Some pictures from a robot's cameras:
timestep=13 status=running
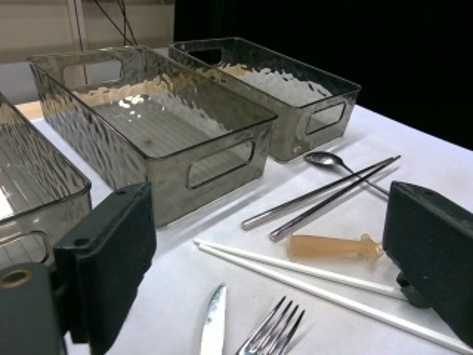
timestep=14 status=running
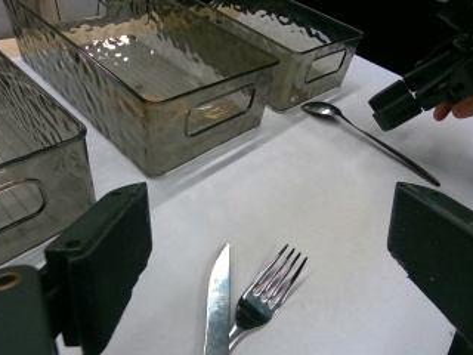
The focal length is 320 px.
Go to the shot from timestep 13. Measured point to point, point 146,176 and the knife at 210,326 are 0.120m apart.
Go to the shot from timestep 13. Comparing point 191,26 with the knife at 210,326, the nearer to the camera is the knife at 210,326.
